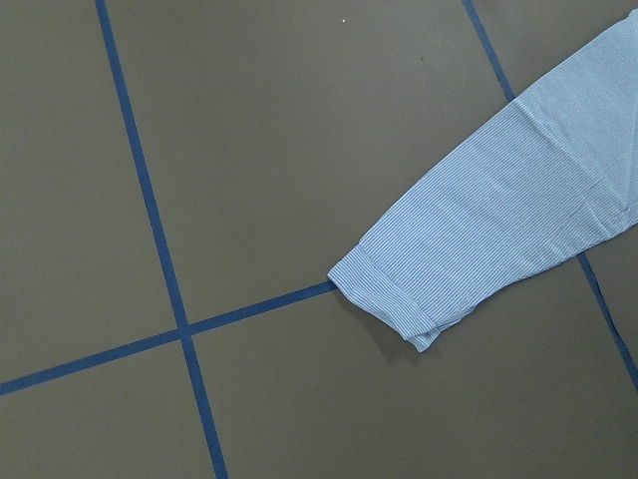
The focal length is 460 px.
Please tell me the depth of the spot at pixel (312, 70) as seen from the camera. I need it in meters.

Approximately 0.499 m.

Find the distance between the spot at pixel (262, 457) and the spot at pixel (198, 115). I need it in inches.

Approximately 13.1 in.

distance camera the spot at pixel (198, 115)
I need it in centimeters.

Approximately 47.4 cm.

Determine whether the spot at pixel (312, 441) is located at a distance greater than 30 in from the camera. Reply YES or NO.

NO.

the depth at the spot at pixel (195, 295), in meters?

Approximately 0.432 m.

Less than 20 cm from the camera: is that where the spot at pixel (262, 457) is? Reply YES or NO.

NO.

